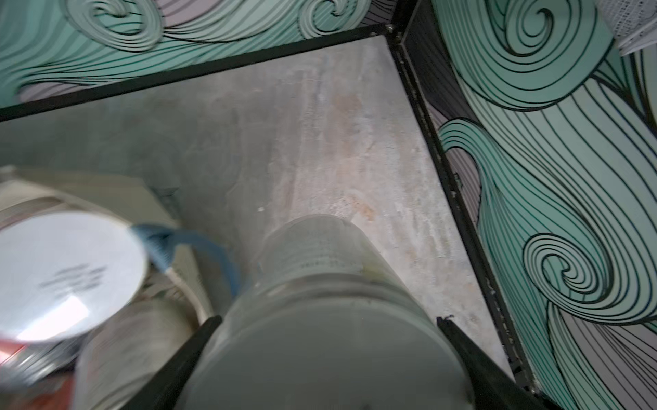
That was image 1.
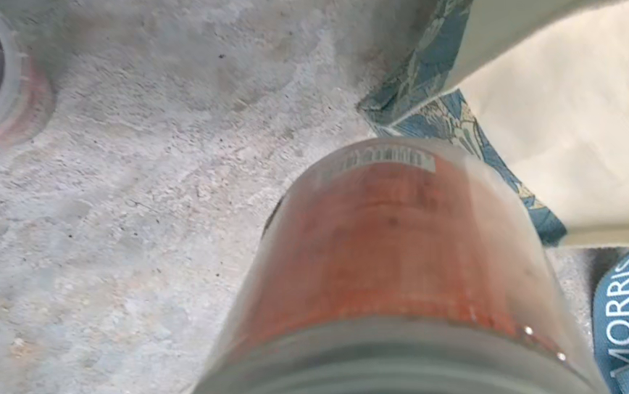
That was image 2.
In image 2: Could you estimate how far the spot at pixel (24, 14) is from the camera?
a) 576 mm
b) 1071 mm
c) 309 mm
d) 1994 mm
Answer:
c) 309 mm
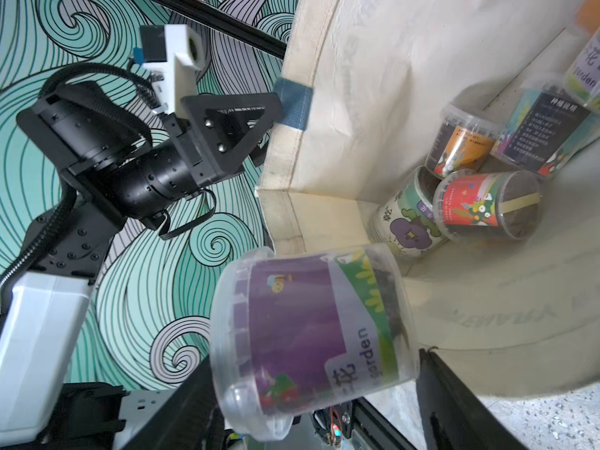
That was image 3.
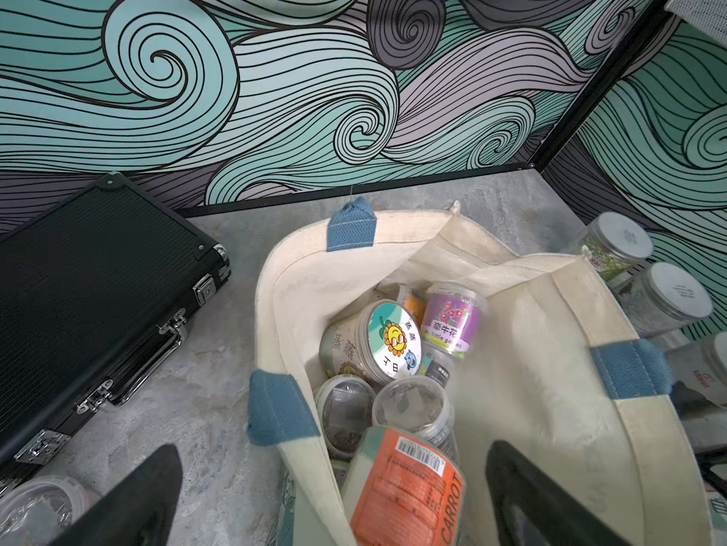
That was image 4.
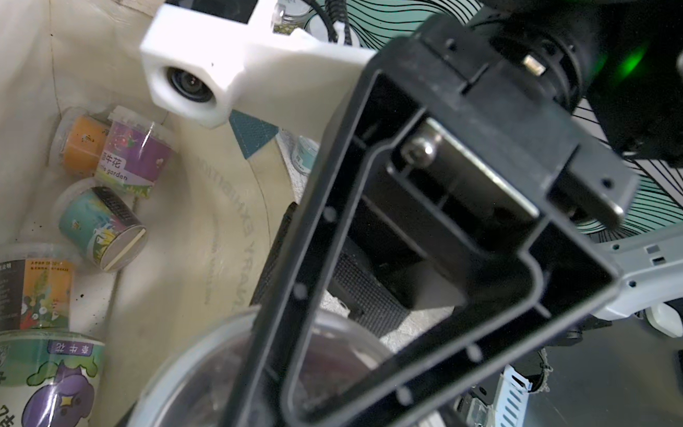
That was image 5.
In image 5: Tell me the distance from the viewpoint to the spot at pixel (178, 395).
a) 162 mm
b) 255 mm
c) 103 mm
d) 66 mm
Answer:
d) 66 mm
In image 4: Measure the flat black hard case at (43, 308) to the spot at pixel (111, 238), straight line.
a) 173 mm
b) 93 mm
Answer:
b) 93 mm
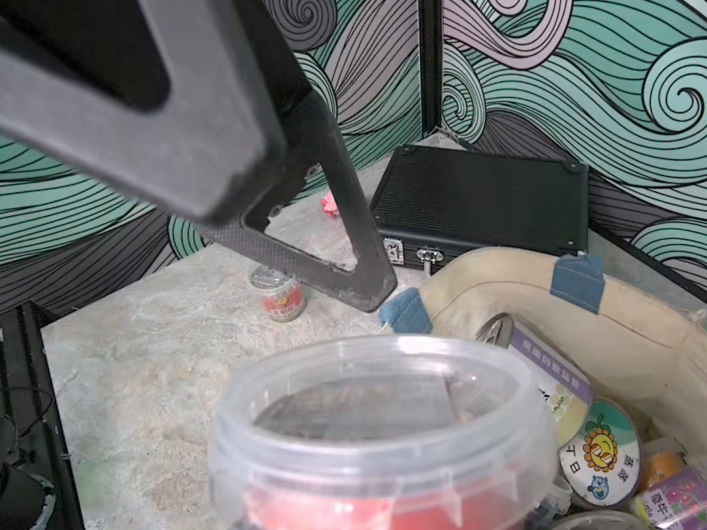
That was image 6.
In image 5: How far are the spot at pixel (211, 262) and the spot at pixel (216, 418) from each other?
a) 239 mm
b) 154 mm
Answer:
a) 239 mm
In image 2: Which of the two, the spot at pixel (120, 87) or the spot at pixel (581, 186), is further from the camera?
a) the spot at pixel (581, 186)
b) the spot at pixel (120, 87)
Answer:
b) the spot at pixel (120, 87)
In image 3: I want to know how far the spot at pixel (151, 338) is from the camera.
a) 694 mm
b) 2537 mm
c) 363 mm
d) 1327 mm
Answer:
a) 694 mm
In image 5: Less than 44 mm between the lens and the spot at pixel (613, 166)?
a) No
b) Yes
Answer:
a) No
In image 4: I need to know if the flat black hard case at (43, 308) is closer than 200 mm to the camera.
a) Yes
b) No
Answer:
b) No
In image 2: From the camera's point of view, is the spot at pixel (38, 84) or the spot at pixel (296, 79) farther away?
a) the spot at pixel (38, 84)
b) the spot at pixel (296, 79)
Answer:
b) the spot at pixel (296, 79)
